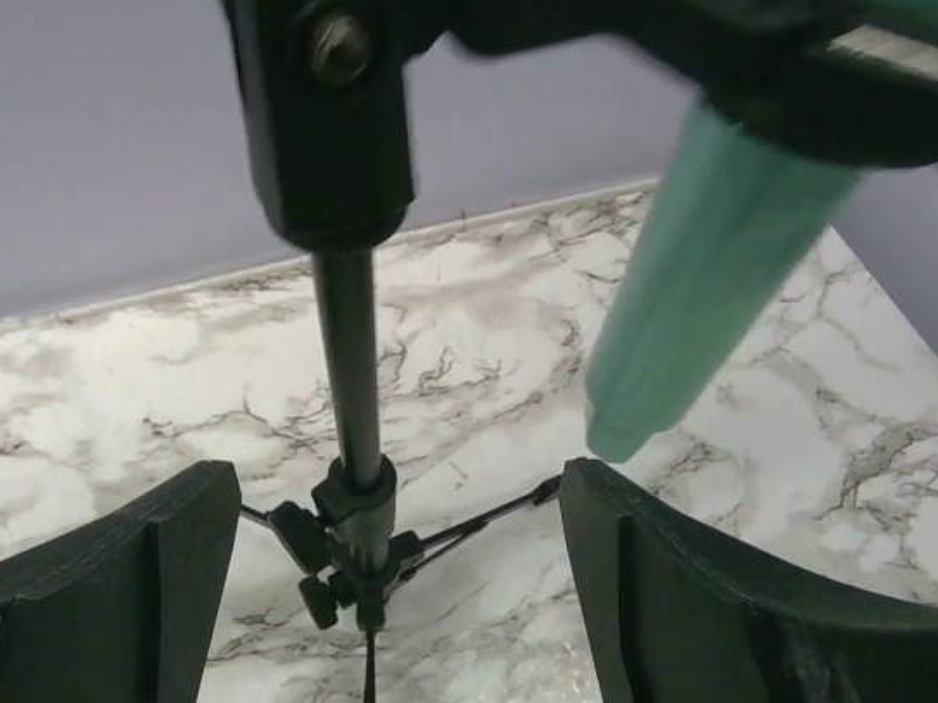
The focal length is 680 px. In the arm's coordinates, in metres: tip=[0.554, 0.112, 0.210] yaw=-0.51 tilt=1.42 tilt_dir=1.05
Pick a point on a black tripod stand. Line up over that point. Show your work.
Black tripod stand: pixel (346, 539)
Spot straight below the gripper: (398, 478)
Offset right in the picture ≈ -0.015 m
Offset up in the picture ≈ 0.006 m (measured parallel to the ground, though from here the point appears below the landing spot)
Picture right, in the arm's axes = (cos(yaw), sin(yaw)) = (cos(-0.51), sin(-0.51)) = (0.873, -0.488)
Picture up, in the arm's axes = (-sin(yaw), cos(yaw)) = (0.488, 0.873)
Move = offset right × picture right + offset up × picture up = -0.015 × (0.873, -0.488) + 0.006 × (0.488, 0.873) = (-0.010, 0.013) m
Goal = tip + move = (0.554, 0.112) + (-0.010, 0.013) = (0.544, 0.125) m
Distance to move = √((-0.010)² + 0.013²) = 0.016 m
Lined up already (within 0.02 m)? 0.016 < 0.02, so yes
